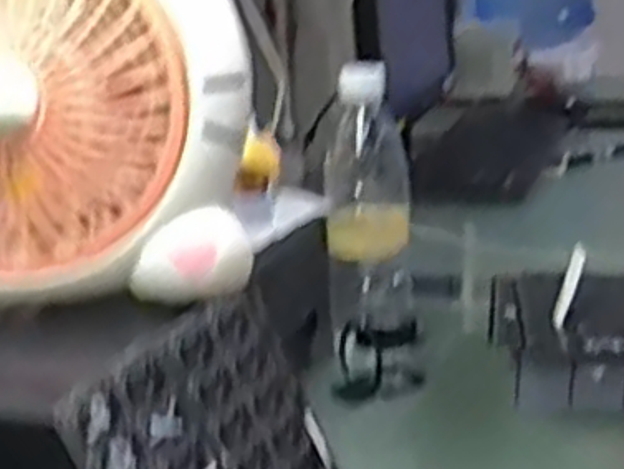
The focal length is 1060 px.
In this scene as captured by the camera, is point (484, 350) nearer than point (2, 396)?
No

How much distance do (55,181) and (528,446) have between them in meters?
0.384

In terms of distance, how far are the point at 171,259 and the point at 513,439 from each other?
0.302 metres

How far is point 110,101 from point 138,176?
0.045 meters

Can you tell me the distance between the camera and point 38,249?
1.985ft

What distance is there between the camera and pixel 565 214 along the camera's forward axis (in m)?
1.543

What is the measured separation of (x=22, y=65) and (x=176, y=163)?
0.096 m

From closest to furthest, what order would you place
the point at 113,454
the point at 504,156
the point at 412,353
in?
the point at 113,454
the point at 412,353
the point at 504,156

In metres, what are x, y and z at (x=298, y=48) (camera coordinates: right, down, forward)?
(-0.024, -0.336, 1.960)

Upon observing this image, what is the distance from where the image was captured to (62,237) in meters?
0.604

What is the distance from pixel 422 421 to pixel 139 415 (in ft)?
1.074

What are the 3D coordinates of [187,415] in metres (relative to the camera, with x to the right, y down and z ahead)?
(-0.066, 0.095, 0.555)

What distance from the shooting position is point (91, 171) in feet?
1.944

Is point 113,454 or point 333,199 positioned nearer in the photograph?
point 113,454

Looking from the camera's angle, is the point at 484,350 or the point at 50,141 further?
the point at 484,350

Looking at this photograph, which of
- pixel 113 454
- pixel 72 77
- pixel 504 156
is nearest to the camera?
pixel 113 454

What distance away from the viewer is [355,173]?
31.39 inches

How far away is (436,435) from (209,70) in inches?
13.86

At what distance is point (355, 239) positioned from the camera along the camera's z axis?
2.705ft

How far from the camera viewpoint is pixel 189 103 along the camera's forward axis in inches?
23.13

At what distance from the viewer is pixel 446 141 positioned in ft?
4.787

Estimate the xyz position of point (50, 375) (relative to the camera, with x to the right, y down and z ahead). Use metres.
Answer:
(-0.138, 0.074, 0.554)

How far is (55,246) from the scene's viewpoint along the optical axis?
0.604 meters
